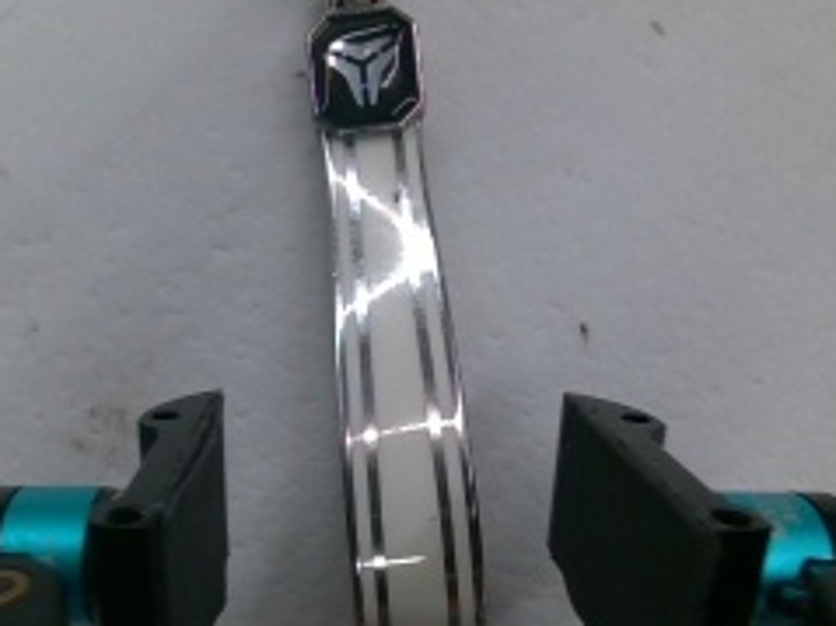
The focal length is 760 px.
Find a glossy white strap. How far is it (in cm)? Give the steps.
Position in the image: (404, 400)
Edge pixels: (337, 323), (448, 313)
Span in the image = sqrt((448 - 337)**2 + (323 - 313)**2) = 111 px
Actual span ~ 1.5 cm
Distance = focal length * actual span / span in the image = 760 * 1.5 / 111 = 10.3 cm
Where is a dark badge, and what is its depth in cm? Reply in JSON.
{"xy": [365, 68], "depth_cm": 10.7}
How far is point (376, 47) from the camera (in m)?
0.107
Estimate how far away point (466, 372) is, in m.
0.117
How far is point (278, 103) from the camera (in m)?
0.117
